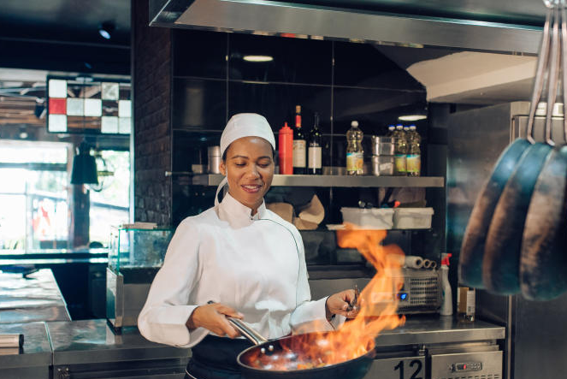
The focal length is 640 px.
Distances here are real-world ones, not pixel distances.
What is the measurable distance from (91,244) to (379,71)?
5.07 metres

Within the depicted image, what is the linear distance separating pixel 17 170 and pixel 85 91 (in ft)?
4.96

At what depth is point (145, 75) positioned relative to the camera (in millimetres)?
5159

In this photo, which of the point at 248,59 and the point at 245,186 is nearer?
the point at 245,186

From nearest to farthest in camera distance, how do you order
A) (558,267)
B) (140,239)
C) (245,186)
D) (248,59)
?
(558,267), (245,186), (140,239), (248,59)

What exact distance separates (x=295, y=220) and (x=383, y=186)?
0.64m

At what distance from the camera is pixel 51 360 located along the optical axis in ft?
9.67

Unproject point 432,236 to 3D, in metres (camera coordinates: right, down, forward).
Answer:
(1.07, 0.34, 4.60)

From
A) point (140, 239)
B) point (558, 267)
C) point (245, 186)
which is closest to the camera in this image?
point (558, 267)

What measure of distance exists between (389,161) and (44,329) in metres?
2.42

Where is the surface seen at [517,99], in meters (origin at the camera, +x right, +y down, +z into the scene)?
(1.76, -0.67, 4.82)

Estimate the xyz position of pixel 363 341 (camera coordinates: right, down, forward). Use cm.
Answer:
(21, 40, 169)

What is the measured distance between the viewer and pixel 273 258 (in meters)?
2.33

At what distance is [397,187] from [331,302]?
101 inches

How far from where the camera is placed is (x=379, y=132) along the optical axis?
4.67 m

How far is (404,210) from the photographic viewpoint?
431 cm

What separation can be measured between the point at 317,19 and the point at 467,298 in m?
3.07

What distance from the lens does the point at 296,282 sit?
2.40 metres

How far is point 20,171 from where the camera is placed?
8.46 m

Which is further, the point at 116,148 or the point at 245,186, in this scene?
the point at 116,148

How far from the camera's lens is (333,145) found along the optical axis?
4.63 metres

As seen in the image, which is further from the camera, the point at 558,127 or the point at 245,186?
the point at 558,127

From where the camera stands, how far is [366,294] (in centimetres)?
404
